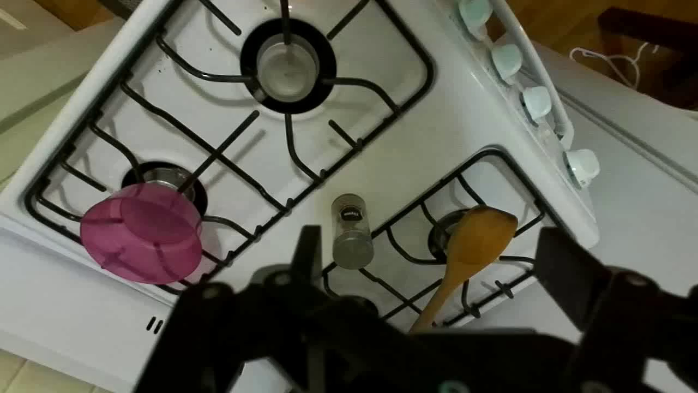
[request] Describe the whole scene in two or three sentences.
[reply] A white gas stove with black grates is seen from above, with a translucent pink bowl, a small clear shaker or jar and a wooden spoon on it. A row of pale knobs runs along one edge of the stove. Dark gripper parts fill the bottom of the view.
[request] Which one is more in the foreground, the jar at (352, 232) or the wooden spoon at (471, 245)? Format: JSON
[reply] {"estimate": "jar"}
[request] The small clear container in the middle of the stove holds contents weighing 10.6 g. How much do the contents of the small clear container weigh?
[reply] 10.6 g
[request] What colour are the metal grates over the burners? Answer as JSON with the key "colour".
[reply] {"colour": "black"}
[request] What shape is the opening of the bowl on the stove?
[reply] Round
